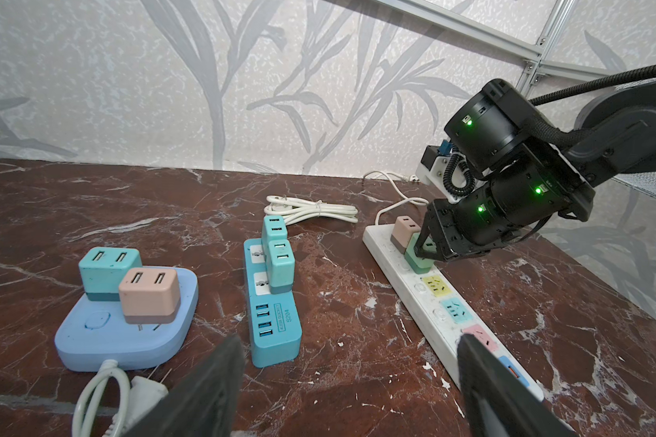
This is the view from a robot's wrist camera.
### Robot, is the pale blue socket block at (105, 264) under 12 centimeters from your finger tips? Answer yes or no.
no

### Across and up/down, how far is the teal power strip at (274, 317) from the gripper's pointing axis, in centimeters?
The alignment correction needed for the teal power strip at (274, 317) in the gripper's own frame is 8.2 centimeters to the left and 15.2 centimeters down.

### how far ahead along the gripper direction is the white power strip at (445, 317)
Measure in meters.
About 0.183 meters.

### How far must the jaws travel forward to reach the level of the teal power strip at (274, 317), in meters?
Something like 0.146 meters.

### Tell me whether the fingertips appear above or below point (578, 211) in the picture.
In the picture, the fingertips are below point (578, 211).

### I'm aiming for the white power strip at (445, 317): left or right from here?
I'm going with right.

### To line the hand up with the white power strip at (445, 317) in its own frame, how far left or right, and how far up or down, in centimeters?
It's 12.7 centimeters to the right and 19.8 centimeters down.

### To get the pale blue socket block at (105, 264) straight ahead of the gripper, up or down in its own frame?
Shift down.

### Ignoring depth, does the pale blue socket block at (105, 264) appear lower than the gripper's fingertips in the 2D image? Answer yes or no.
No.

